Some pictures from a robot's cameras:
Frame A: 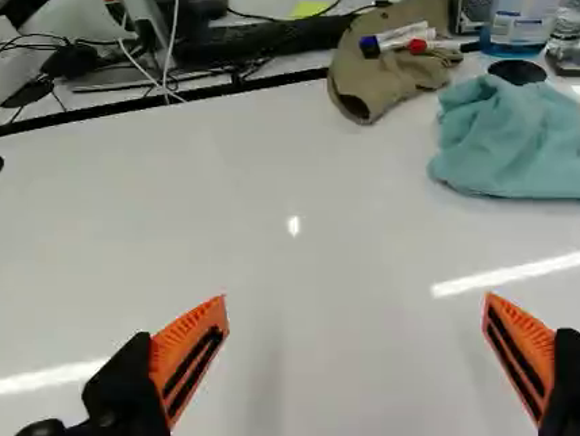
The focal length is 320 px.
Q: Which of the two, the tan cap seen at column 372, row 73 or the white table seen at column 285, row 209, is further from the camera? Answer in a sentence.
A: Checking the tan cap seen at column 372, row 73 against the white table seen at column 285, row 209, the farther from the camera turns out to be the tan cap.
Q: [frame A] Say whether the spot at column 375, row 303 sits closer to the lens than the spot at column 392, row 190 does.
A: yes
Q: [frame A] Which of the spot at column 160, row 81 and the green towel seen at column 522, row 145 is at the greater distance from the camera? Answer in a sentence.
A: Of the spot at column 160, row 81 and the green towel seen at column 522, row 145, the more distant from the viewpoint is the spot at column 160, row 81.
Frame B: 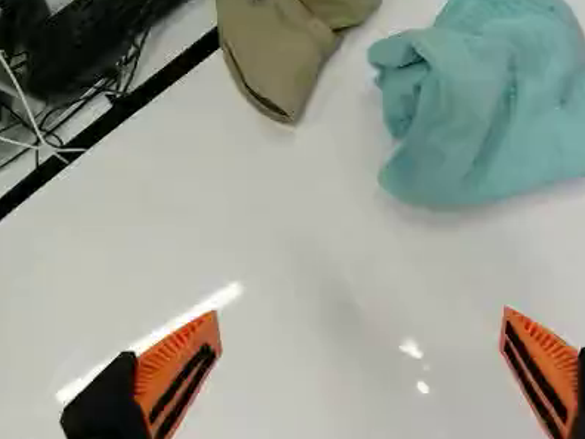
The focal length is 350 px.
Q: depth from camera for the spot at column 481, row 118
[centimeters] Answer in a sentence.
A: The distance between the lens and the spot at column 481, row 118 is 27.0 centimeters.
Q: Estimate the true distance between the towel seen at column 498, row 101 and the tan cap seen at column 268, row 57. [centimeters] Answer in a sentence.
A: The towel seen at column 498, row 101 and the tan cap seen at column 268, row 57 are 25.4 centimeters apart.
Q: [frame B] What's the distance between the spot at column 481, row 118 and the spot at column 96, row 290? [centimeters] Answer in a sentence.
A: As the crow flies, the spot at column 481, row 118 to the spot at column 96, row 290 is 45.6 centimeters.
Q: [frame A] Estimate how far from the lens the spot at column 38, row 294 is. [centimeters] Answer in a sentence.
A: From the lens, the spot at column 38, row 294 is about 35.3 centimeters away.
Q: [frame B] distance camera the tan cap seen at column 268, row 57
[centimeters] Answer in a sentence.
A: Measured from the camera, the tan cap seen at column 268, row 57 is 41.5 centimeters away.
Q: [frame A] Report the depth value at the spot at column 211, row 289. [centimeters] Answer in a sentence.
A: Seen from the camera, the spot at column 211, row 289 lies at a depth of 31.8 centimeters.
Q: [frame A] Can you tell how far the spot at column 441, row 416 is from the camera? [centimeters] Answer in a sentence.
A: The estimated depth of the spot at column 441, row 416 from the camera is 20.3 centimeters.
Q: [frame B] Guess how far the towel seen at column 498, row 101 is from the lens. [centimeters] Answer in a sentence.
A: The distance from the camera to the towel seen at column 498, row 101 is 27.2 centimeters.
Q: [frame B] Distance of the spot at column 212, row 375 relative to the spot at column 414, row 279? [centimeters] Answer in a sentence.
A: Measured in 3D, the distance from the spot at column 414, row 279 to the spot at column 212, row 375 is 22.4 centimeters.
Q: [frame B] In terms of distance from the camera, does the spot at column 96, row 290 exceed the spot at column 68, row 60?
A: no
